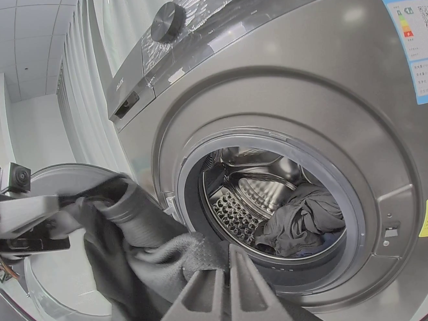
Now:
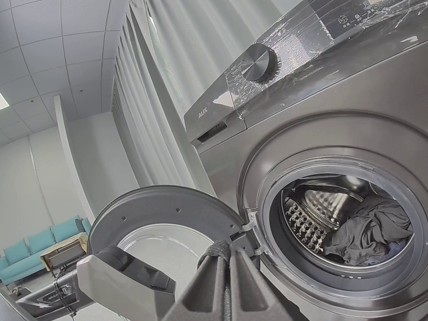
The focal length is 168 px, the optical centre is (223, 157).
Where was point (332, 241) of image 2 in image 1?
[263, 231]
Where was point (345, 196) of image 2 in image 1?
[281, 185]
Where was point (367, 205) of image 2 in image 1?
[300, 194]
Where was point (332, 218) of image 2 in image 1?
[268, 208]
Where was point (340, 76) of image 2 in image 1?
[247, 28]
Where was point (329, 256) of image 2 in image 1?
[259, 247]
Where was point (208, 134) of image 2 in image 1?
[124, 108]
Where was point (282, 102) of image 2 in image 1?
[187, 64]
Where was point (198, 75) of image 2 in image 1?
hidden
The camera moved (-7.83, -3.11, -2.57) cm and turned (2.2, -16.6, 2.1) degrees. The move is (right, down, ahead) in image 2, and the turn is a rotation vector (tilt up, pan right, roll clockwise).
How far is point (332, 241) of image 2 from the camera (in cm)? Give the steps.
Same point in image 1: (263, 231)
Lens distortion: too large to triangulate
Depth by eye ≈ 41.4 cm
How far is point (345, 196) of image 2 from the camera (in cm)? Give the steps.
Same point in image 1: (281, 185)
Lens distortion: too large to triangulate
Depth by eye ≈ 47.3 cm
